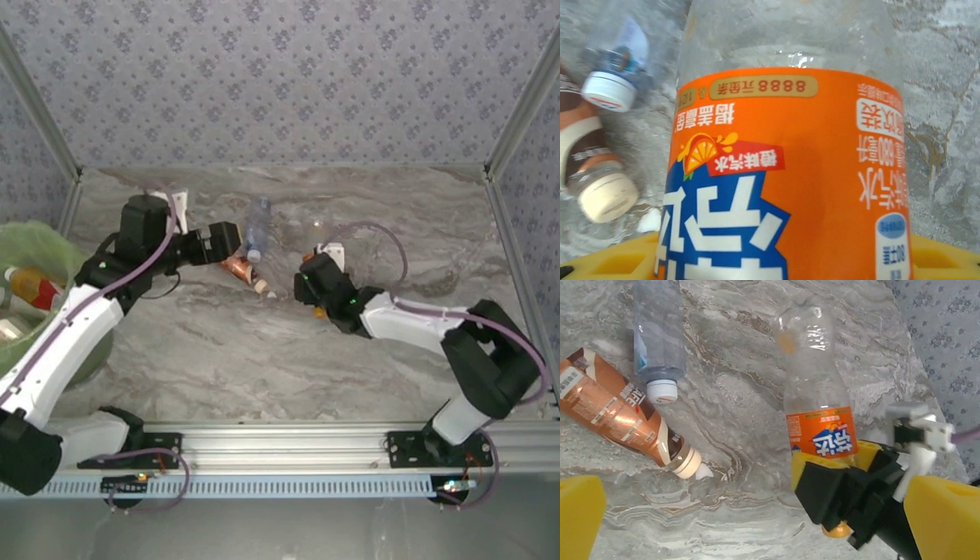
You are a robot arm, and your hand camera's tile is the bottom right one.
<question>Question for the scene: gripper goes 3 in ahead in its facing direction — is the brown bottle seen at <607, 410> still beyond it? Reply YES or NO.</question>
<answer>YES.</answer>
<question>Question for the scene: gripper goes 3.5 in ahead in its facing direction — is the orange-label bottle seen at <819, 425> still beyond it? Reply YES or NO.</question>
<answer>YES.</answer>
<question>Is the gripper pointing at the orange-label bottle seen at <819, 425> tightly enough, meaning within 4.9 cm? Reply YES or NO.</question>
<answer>NO.</answer>
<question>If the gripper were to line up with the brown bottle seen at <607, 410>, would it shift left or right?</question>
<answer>left</answer>
